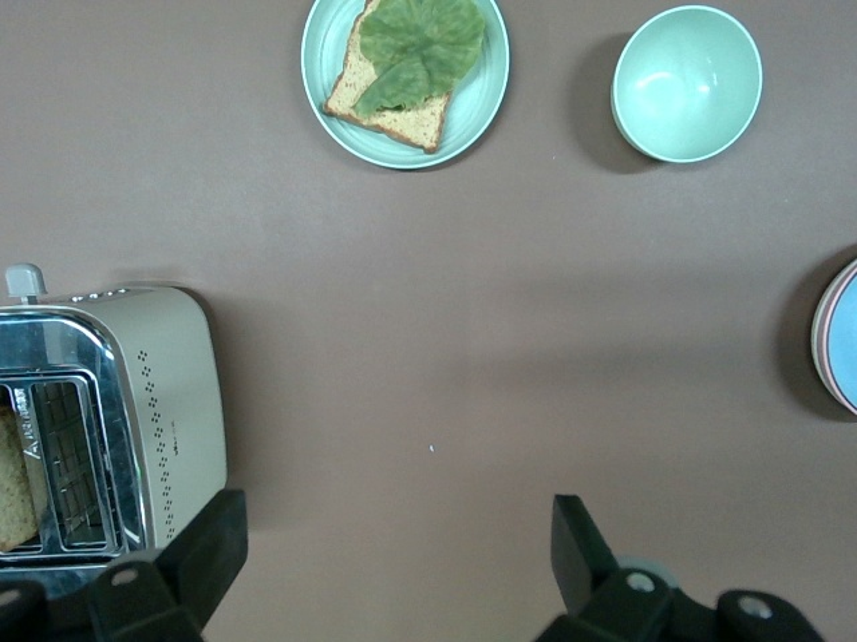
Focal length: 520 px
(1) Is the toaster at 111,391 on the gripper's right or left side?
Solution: Left.
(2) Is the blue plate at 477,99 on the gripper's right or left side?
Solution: Right.
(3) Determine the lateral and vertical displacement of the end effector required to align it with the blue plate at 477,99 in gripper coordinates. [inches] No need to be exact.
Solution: Right by 2 inches / up by 10 inches.
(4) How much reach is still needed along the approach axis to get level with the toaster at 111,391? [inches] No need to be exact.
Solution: 9 inches.
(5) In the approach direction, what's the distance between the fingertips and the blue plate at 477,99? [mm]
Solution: 366 millimetres.
